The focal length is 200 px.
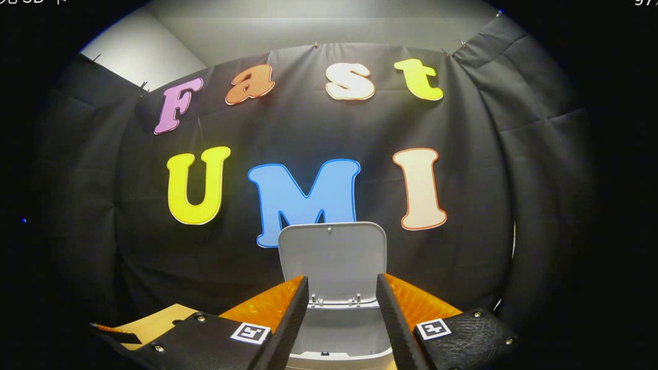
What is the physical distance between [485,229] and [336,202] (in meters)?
0.56

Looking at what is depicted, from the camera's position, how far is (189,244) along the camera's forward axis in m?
0.57

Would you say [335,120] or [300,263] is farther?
[335,120]

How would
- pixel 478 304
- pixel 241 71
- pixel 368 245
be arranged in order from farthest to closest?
pixel 241 71 → pixel 478 304 → pixel 368 245

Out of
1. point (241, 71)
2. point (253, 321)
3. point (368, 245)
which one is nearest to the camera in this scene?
point (253, 321)

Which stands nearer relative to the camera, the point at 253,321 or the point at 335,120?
the point at 253,321

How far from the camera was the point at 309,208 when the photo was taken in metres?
0.59

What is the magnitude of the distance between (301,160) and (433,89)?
0.63m

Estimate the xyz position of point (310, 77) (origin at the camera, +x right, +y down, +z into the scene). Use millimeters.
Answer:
(-80, -466, 649)

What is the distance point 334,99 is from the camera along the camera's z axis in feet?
2.10

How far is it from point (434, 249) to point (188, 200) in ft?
2.92

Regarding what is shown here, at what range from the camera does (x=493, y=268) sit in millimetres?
483

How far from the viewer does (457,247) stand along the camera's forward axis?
0.55 meters

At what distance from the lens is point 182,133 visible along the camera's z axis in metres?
0.61

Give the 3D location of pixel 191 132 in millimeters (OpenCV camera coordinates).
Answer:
(-551, -243, 616)

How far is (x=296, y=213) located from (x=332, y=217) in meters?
0.11

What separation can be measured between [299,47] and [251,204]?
30.09 inches

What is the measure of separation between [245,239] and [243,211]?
0.10m

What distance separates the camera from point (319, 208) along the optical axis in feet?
1.93

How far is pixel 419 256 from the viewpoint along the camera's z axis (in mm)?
569

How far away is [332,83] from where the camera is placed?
64.6cm

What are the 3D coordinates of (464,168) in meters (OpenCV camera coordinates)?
(0.491, -0.076, 0.595)
